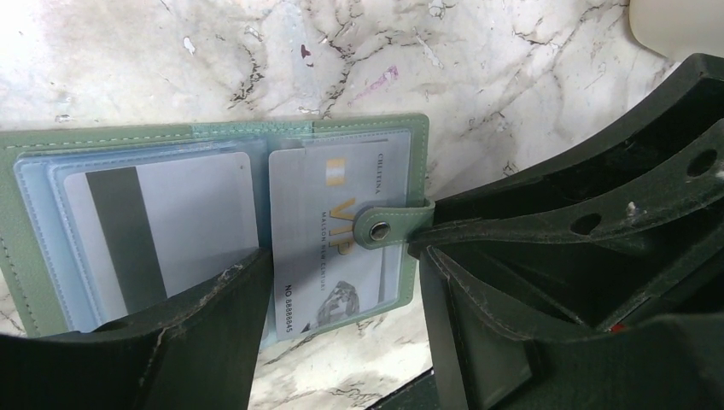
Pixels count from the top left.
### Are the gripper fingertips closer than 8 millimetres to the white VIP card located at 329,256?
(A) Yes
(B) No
B

